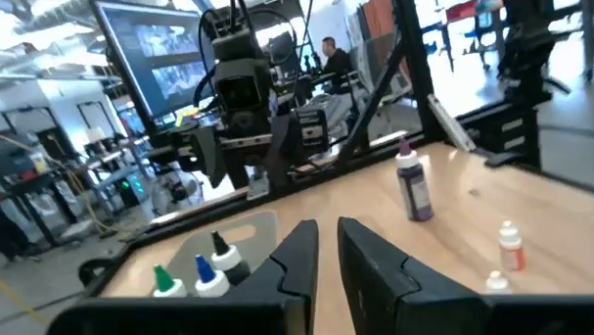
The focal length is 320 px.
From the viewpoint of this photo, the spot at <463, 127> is twenty-seven inches away.
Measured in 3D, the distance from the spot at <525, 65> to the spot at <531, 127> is five inches.
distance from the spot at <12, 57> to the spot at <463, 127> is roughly two hundred ten inches
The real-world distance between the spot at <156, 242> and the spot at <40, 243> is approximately one hundred sixty inches.
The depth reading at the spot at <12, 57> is one hundred fifty-seven inches.
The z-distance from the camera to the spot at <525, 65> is twenty-seven inches.
